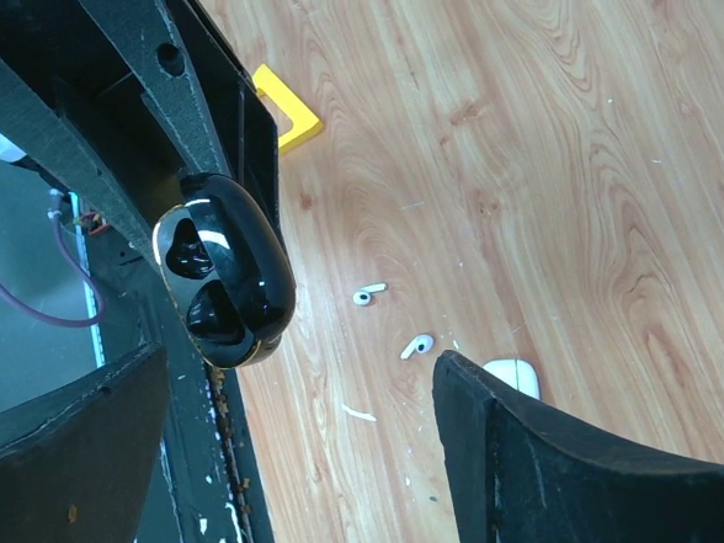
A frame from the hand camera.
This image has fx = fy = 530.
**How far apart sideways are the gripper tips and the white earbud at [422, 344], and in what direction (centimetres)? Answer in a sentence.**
The off-center distance of the white earbud at [422, 344] from the gripper centerline is 9.5 centimetres to the right.

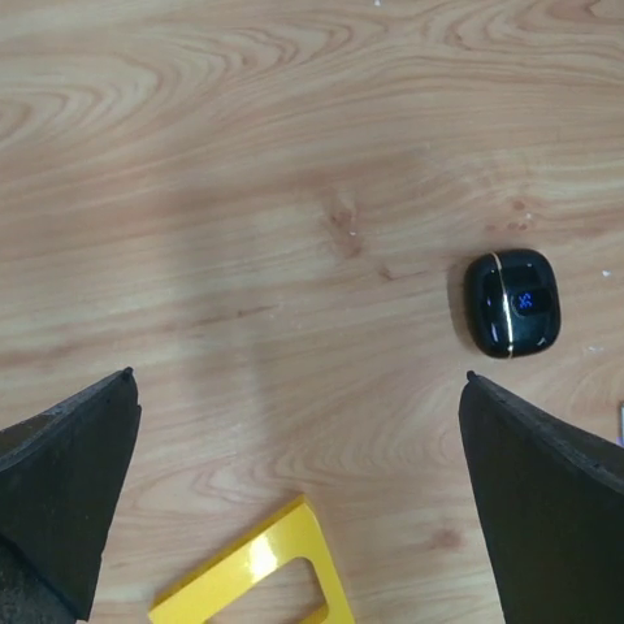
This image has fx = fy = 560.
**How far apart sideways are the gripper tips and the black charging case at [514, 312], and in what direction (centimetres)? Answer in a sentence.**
The off-center distance of the black charging case at [514, 312] from the gripper centerline is 10.2 centimetres to the right.

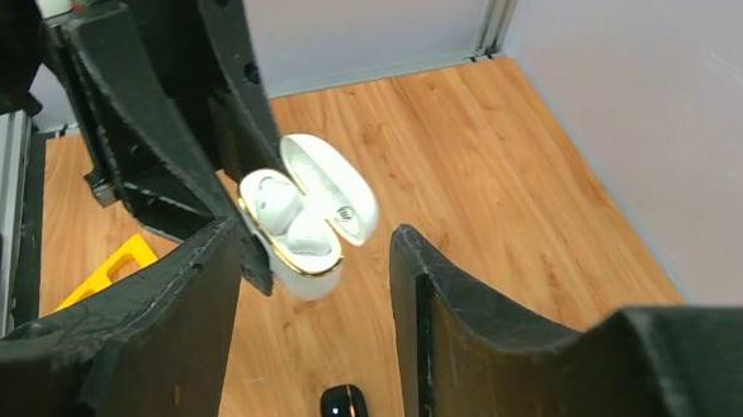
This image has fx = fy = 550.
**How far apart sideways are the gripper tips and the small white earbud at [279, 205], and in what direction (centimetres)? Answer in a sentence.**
The off-center distance of the small white earbud at [279, 205] from the gripper centerline is 1.4 centimetres to the left.

